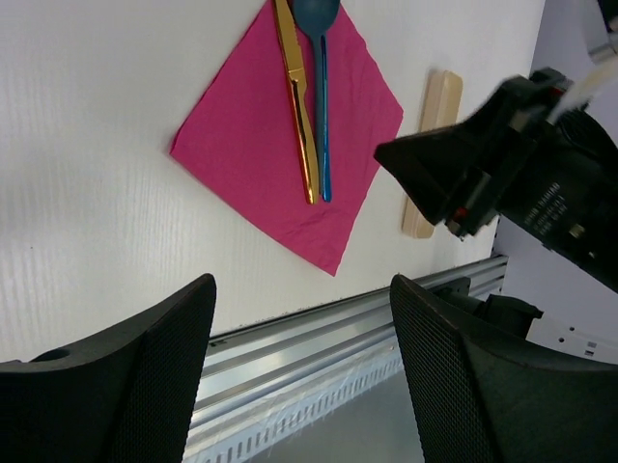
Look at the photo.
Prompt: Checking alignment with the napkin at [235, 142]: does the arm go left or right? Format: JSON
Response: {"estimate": "left"}

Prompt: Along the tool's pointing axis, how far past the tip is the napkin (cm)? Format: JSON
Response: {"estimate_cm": 14.7}

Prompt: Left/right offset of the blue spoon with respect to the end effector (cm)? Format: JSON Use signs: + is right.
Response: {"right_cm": 0.9}

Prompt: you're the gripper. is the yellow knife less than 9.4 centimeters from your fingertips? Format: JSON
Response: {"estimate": false}

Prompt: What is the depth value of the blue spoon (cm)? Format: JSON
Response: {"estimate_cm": 28.9}

